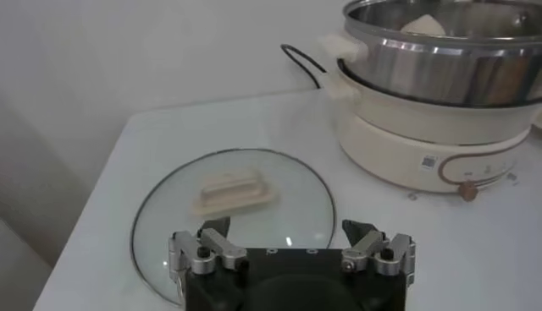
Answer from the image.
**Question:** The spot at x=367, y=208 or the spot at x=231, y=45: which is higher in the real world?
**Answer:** spot at x=231, y=45

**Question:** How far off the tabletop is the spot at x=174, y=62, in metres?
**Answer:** 0.101

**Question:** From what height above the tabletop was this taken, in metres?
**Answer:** 0.317

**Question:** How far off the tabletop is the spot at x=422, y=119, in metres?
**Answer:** 0.123

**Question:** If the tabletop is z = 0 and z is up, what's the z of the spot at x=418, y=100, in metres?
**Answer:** 0.148

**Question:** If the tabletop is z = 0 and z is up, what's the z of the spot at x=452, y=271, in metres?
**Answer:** 0.000

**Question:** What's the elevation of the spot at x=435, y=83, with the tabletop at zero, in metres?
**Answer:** 0.171

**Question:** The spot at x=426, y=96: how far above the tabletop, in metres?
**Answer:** 0.155

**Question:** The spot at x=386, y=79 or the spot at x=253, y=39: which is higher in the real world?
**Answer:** spot at x=386, y=79

